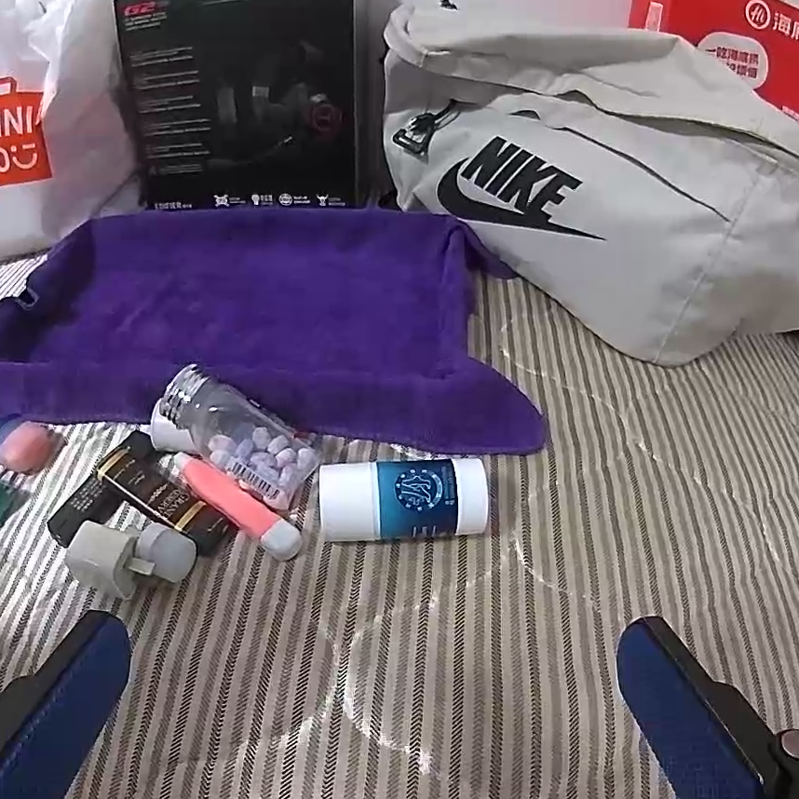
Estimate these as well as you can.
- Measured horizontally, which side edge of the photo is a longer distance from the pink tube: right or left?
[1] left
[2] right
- 2
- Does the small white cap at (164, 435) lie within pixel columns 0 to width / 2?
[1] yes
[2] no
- 1
